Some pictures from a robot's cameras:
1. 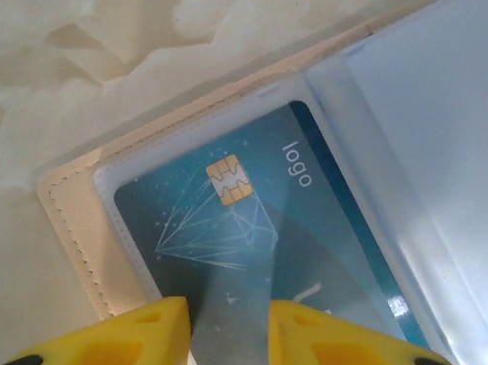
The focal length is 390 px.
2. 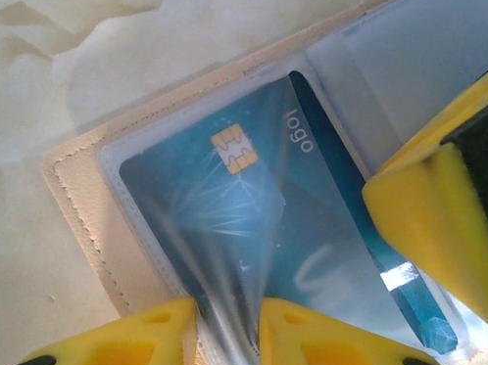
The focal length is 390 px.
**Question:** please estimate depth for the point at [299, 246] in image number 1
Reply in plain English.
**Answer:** The camera's distance to the point at [299, 246] in image number 1 comes out to 0.097 meters.

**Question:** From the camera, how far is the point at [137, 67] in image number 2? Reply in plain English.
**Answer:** The point at [137, 67] in image number 2 is at a depth of 0.109 meters.

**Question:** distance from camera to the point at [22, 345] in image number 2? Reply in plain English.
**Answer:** Looking through the camera, the point at [22, 345] in image number 2 is about 0.095 meters away.

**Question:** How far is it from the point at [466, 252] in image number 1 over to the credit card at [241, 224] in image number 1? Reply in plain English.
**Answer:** A string stretched from the point at [466, 252] in image number 1 to the credit card at [241, 224] in image number 1 would measure 0.064 meters.

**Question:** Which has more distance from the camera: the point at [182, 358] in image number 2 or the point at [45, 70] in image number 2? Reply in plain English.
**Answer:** As for the point at [45, 70] in image number 2 and the point at [182, 358] in image number 2, the farther away is the point at [45, 70] in image number 2.

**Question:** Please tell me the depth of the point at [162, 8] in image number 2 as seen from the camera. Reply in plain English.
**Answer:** Along the camera's viewing axis, the point at [162, 8] in image number 2 is 0.113 meters out.

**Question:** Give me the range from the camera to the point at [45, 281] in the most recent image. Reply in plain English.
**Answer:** In camera coordinates, the point at [45, 281] in the most recent image has a depth of 0.098 meters.

